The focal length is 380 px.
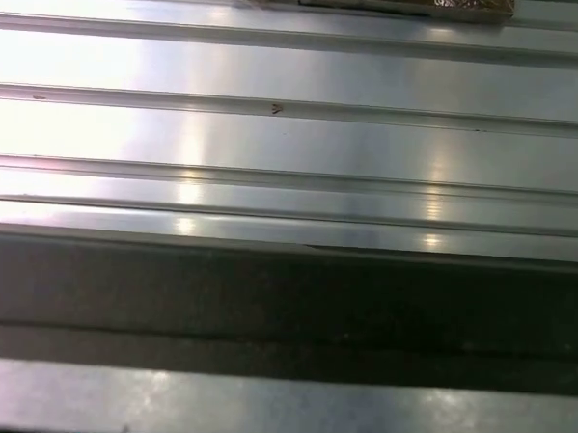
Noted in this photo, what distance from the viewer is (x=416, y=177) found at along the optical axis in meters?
0.216

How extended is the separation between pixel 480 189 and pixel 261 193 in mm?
125

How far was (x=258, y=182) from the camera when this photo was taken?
220 mm

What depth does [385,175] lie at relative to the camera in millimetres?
216

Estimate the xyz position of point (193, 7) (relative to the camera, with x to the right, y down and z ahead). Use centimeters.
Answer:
(-5.5, -12.0, 21.9)

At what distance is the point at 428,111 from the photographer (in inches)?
8.54

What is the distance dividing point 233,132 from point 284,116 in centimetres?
3.1

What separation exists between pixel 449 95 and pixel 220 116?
0.131 meters

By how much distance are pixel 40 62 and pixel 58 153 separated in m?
0.053

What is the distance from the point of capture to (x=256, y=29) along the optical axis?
0.715 feet

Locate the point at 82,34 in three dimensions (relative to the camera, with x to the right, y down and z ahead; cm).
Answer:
(-11.7, -10.4, 21.8)

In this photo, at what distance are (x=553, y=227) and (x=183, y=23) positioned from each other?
0.240 m

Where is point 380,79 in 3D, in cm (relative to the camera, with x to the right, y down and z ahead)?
(5.2, -7.8, 21.9)

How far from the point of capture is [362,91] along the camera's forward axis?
0.218 m

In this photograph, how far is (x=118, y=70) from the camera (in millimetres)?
218

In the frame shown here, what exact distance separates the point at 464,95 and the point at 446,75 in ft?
0.052

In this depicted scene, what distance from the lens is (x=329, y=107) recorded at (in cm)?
22.0

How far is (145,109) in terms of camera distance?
218 mm
